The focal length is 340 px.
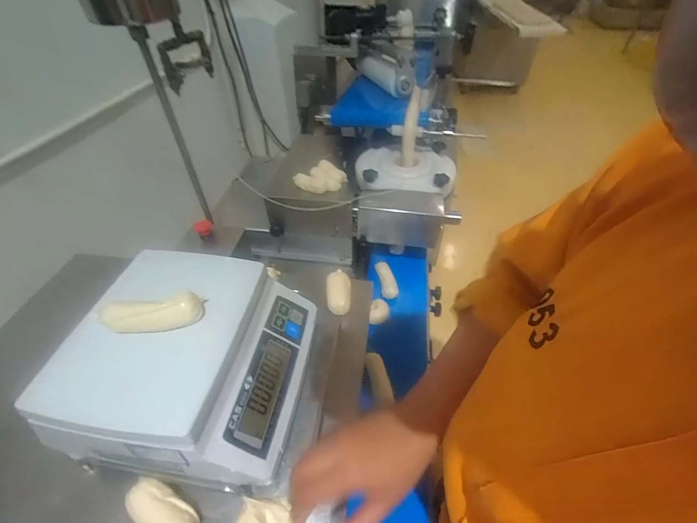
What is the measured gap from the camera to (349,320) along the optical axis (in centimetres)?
57.3

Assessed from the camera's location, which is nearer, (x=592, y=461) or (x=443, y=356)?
(x=592, y=461)

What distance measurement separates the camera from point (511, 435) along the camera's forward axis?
212 millimetres

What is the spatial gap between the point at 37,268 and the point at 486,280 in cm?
118.6

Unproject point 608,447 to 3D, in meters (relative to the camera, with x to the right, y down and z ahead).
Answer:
(0.125, 0.090, 0.162)

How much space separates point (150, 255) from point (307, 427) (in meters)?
0.308

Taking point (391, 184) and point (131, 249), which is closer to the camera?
point (391, 184)

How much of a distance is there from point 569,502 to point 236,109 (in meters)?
2.019

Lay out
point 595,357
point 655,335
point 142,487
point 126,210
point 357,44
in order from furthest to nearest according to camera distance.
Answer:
1. point 357,44
2. point 126,210
3. point 142,487
4. point 595,357
5. point 655,335

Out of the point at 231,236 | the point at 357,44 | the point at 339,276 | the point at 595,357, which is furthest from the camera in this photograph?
the point at 357,44

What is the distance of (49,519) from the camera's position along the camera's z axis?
36.6 cm

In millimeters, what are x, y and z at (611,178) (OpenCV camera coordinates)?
(199, -63, 254)

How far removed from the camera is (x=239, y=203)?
42.50 inches

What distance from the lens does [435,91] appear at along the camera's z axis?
0.887 metres

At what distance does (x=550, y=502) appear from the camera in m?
0.178

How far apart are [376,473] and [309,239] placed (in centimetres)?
70.5

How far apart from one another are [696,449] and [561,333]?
0.083 meters

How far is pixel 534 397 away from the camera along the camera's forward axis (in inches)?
8.18

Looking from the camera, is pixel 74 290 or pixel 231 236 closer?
pixel 74 290

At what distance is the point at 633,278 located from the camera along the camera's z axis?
0.625 ft

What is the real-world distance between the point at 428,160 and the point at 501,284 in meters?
0.614

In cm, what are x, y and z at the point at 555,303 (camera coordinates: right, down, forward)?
(14.5, 3.0, 23.5)

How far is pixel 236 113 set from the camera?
71.93 inches
